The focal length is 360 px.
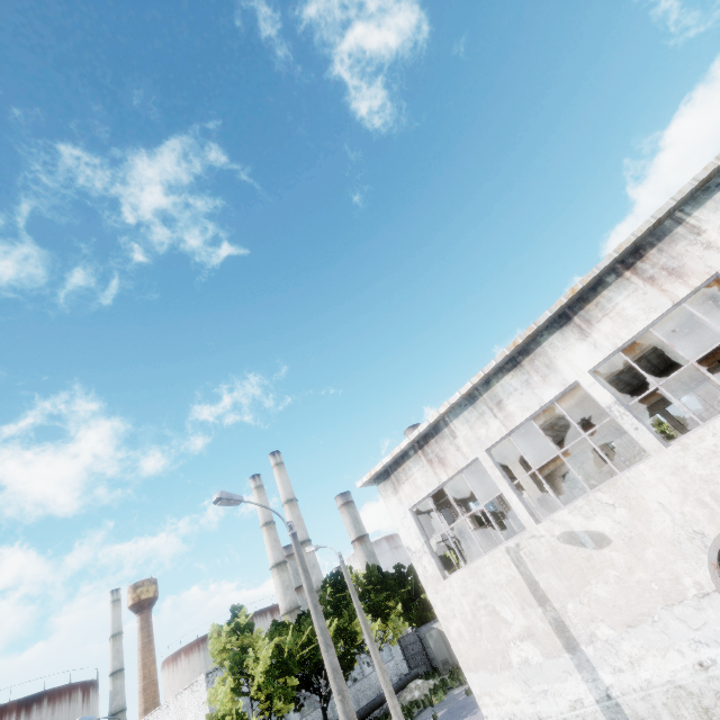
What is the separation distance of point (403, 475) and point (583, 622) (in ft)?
22.8

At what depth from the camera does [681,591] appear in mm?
8547

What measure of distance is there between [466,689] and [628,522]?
22.8 m

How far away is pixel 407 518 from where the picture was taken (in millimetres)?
14211

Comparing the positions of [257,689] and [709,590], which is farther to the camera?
[257,689]

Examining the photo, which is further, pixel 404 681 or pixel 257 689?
pixel 404 681

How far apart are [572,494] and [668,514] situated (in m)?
19.8

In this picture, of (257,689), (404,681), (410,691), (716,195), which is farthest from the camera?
(404,681)

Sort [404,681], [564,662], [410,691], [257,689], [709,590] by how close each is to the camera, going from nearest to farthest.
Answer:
1. [709,590]
2. [564,662]
3. [257,689]
4. [410,691]
5. [404,681]

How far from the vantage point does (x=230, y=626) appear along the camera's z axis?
73.2ft

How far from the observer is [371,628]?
2723 centimetres

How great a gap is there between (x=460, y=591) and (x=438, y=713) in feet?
55.5

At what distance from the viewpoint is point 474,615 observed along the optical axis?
38.8ft

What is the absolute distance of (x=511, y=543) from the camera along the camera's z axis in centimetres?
1137

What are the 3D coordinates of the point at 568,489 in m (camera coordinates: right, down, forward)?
(15.25, 9.50, 26.31)

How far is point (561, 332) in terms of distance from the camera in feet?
37.0

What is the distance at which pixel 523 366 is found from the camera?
470 inches

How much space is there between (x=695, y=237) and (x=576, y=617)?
418 inches

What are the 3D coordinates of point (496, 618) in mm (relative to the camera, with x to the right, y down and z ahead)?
(4304, 8130, 11336)

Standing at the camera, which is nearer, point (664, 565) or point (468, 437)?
point (664, 565)

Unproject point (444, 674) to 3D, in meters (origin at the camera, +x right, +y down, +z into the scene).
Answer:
(7.47, 27.66, 31.67)

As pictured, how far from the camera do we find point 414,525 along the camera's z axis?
45.7 feet

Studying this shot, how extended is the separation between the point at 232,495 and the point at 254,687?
55.4 feet
